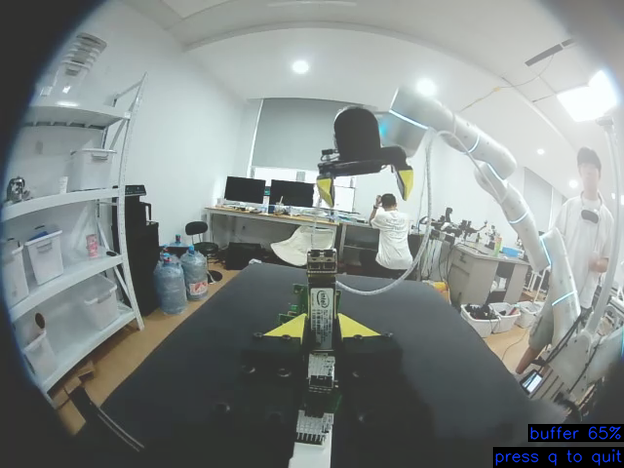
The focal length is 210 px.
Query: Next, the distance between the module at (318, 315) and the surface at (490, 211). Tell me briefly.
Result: Just about 12.9 feet.
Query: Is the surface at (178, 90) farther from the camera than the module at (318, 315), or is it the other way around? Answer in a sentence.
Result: The surface at (178, 90) is more distant.
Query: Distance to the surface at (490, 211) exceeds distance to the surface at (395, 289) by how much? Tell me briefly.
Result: Looks like 6.6 feet.
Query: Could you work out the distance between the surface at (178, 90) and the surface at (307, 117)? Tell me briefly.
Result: Estimated: 6.5 feet.
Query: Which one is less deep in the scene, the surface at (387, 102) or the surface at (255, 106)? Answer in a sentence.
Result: I'd say the surface at (387, 102).
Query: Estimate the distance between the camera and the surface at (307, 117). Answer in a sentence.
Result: I'd say 9.2 feet.
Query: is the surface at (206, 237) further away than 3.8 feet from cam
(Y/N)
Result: Y
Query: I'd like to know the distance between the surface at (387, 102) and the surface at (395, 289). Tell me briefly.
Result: Roughly 9.3 feet.
